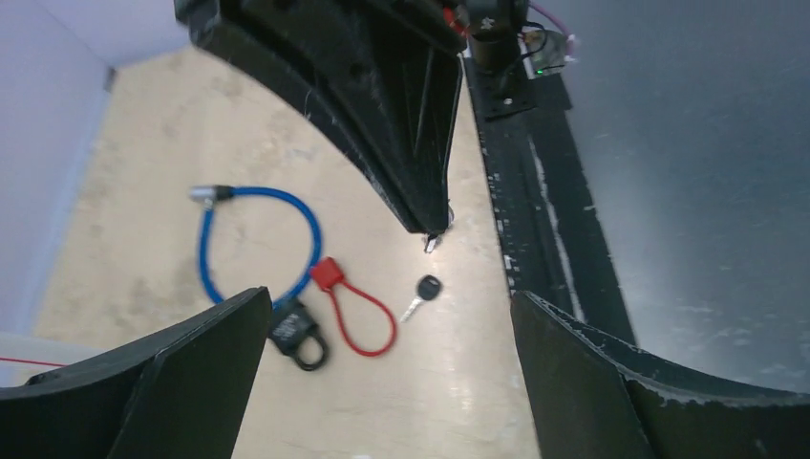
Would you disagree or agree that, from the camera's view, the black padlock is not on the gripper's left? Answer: disagree
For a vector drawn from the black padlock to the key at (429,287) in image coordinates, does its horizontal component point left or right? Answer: right
